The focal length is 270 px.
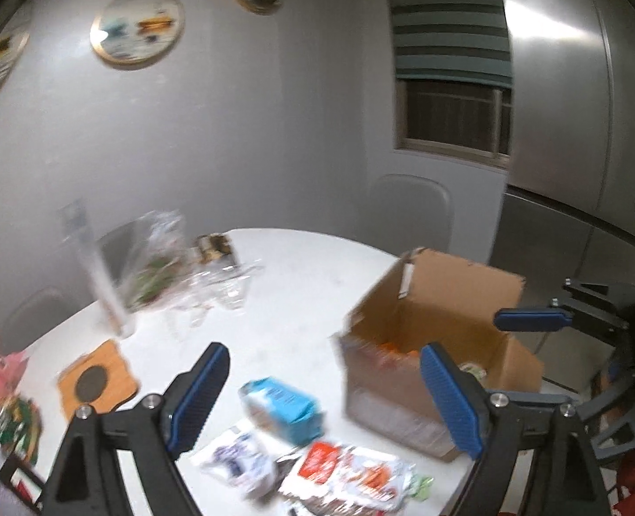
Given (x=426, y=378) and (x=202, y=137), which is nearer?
(x=426, y=378)

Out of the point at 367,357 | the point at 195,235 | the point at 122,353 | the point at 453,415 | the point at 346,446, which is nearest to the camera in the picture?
the point at 453,415

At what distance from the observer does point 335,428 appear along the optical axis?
11.77 inches

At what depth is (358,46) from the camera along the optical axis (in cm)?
153.7

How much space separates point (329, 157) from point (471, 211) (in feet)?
3.53

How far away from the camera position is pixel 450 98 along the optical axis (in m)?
1.49

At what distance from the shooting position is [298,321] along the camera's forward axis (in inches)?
19.09

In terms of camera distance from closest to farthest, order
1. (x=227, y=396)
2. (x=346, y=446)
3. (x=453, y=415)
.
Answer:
(x=453, y=415), (x=346, y=446), (x=227, y=396)

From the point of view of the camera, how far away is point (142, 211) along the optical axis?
0.96 meters

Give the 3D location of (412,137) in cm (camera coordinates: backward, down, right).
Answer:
(-180.4, -92.4, 71.3)

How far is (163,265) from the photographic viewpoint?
1.619 feet

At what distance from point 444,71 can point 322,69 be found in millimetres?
814

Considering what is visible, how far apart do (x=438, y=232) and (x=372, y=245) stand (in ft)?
1.12

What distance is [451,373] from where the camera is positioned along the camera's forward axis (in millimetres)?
86

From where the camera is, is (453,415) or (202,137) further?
(202,137)

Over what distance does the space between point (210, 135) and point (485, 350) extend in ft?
4.20

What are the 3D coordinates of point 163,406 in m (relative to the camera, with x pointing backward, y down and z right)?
(-0.068, 0.048, -0.051)

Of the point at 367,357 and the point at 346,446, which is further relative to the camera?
the point at 346,446

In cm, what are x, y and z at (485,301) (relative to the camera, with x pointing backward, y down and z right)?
(-28.4, 5.2, 20.7)

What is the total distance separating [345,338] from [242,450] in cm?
18.8

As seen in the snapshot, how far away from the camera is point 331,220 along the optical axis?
1.98 metres

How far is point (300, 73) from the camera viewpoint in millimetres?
1306

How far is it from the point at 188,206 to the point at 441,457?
4.125 ft
